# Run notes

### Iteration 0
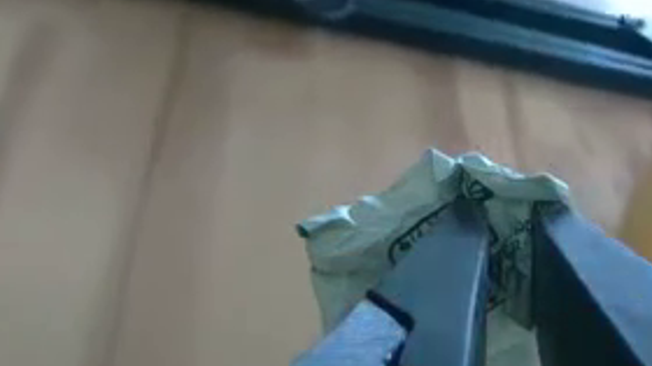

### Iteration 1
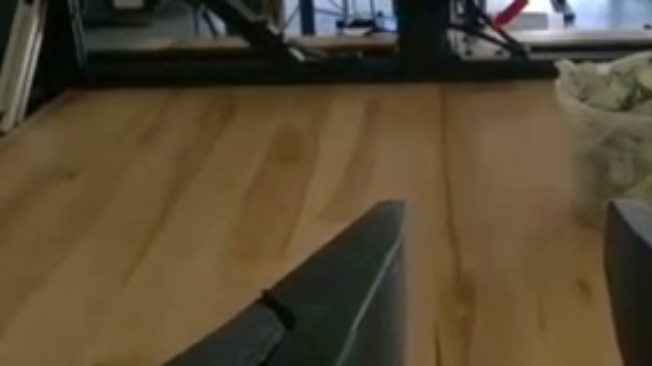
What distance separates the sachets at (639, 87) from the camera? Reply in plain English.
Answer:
The sachets at (639, 87) sits about 17.2 inches away.
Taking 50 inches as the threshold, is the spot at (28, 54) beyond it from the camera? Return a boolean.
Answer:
false
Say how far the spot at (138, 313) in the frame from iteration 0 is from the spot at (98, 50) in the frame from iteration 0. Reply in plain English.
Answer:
Best guess: 6.2 inches.
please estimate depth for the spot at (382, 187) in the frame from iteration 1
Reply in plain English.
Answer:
About 21.4 inches.
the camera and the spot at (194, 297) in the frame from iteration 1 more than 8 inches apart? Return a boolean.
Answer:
true
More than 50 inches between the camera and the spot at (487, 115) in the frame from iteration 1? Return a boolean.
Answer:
false
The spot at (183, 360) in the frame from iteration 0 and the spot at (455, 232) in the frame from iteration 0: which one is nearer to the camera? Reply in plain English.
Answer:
It looks like the spot at (455, 232) in the frame from iteration 0 is nearer.
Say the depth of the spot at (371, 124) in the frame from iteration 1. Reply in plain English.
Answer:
Close to 25.8 inches.
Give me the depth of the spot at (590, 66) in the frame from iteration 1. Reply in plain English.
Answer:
Somewhere near 18.5 inches.
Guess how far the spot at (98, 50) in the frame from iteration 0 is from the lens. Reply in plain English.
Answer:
Roughly 16.0 inches from the viewpoint.
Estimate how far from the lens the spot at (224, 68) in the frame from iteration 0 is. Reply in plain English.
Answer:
It's roughly 16.5 inches from the lens.
